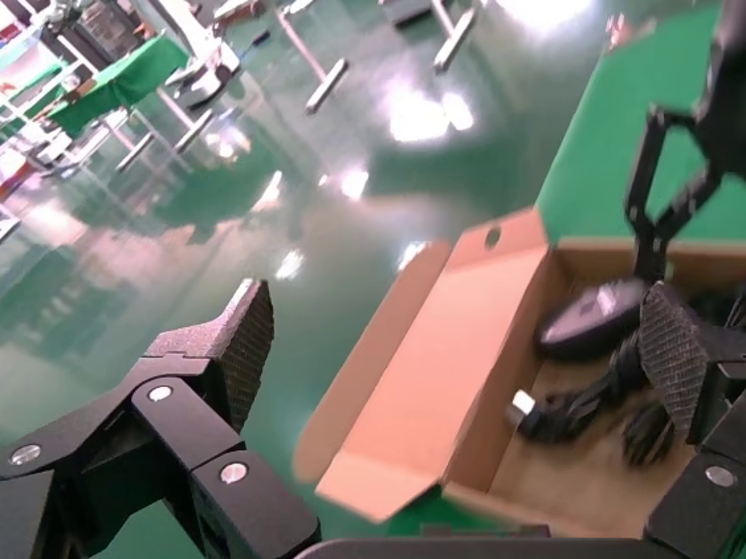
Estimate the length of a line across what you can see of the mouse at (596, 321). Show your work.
True size ≈ 5.2 cm
Opposite edges: (576, 296), (614, 344)
Size in the image = √((614 - 576)² + (344 - 296)²) = 61 px
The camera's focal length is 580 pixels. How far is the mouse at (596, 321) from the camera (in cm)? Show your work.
Distance = focal length · true size / size in the image = 580 · 5.2 / 61 = 49.4 cm
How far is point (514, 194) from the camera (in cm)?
196.7
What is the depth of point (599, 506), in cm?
40.6
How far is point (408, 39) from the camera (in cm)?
348.4
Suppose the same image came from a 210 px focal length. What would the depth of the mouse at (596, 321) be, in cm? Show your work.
Distance = focal length · true size / size in the image = 210 · 5.2 / 61 = 17.9 cm
